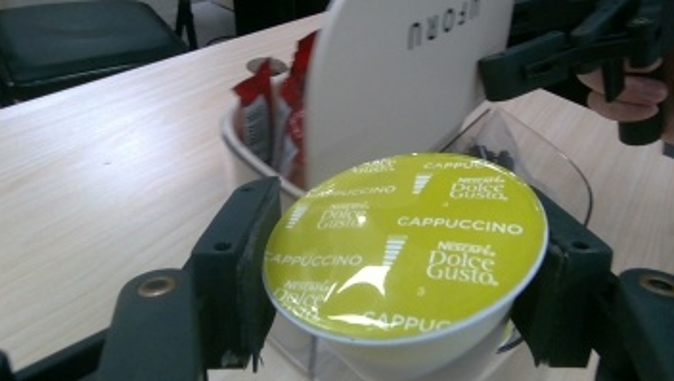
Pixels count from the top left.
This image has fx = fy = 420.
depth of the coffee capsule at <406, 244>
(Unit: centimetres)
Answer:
7.3 centimeters
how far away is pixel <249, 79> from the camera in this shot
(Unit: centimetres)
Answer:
16.4 centimeters
